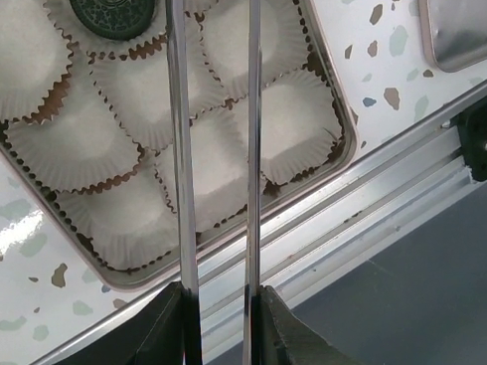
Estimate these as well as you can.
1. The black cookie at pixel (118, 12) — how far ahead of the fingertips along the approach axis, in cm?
around 14.9 cm
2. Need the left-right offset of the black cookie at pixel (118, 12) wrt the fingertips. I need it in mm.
left 59 mm
